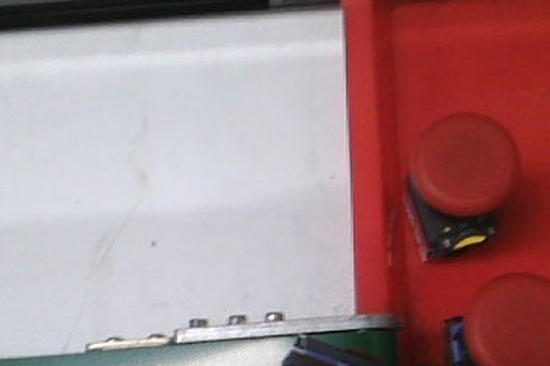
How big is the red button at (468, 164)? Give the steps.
True size ≈ 3.7 cm
Edges: (411, 164), (519, 164)
Apparent size = 519 − 411 = 108 px
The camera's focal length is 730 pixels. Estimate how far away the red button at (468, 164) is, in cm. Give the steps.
Depth = focal length × true size ÷ apparent size = 730 × 3.7 ÷ 108 = 25.0 cm
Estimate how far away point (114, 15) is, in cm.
37.5
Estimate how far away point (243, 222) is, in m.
0.341
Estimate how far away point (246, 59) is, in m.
0.364
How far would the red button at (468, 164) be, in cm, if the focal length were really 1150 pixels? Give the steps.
Depth = focal length × true size ÷ apparent size = 1150 × 3.7 ÷ 108 = 39.4 cm
